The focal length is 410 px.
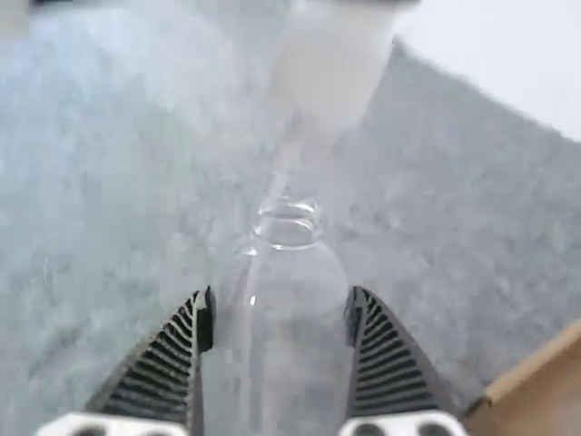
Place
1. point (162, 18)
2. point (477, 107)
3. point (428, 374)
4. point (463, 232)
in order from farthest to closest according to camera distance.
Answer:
point (162, 18)
point (477, 107)
point (463, 232)
point (428, 374)

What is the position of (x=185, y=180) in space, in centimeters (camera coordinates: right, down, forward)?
(-8.7, -3.0, 31.6)

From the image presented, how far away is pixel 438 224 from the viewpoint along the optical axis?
31.0cm

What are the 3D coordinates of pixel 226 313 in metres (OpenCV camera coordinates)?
(-0.040, 0.052, 0.226)

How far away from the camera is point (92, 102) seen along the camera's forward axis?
377 millimetres

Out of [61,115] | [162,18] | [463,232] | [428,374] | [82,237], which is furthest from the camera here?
[162,18]

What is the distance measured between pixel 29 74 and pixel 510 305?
0.467 meters

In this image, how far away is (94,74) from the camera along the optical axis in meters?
0.410

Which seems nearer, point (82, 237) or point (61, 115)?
point (82, 237)

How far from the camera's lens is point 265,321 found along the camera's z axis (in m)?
0.224

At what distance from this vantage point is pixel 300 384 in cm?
21.5

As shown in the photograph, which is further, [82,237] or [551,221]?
[551,221]

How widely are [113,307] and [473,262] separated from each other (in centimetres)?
23.6

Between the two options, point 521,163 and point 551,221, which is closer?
point 551,221

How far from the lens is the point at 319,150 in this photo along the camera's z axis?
0.359 metres

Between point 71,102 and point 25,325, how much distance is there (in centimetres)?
22.9

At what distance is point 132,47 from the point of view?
1.491 feet

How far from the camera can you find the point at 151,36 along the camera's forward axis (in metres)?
0.476

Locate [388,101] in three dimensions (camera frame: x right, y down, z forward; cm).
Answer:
(9.3, -12.3, 42.8)

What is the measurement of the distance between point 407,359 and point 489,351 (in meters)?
0.175

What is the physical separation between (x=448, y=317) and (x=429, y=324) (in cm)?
1.5

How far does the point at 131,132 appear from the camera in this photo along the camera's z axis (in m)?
0.351

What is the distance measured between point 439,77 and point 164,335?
46.3 cm
